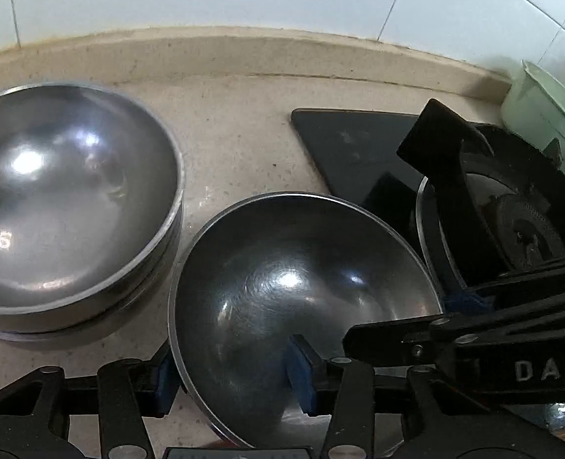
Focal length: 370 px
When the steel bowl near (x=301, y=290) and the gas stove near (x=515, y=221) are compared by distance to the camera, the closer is the steel bowl.
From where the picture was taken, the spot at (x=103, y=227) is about 7 inches away.
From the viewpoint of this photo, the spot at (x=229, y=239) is 6 inches away.
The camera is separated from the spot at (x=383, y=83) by 14 inches.
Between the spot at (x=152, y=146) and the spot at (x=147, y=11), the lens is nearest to the spot at (x=152, y=146).
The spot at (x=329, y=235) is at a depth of 7 inches.
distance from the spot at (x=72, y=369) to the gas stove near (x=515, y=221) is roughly 12 inches
